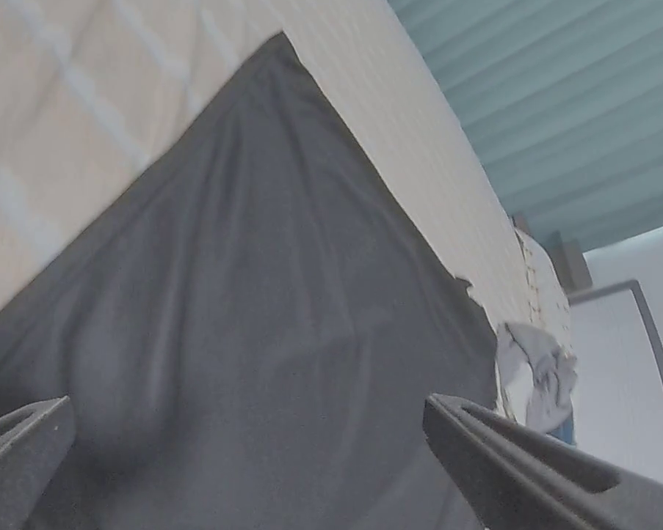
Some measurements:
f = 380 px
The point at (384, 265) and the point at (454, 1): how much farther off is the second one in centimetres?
90.0
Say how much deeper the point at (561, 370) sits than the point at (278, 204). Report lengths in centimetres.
47.3
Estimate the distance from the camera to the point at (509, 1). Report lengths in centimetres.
125.5
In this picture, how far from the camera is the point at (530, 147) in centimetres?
162.4
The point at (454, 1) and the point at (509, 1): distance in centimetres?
21.9
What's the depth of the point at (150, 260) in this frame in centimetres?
17.9
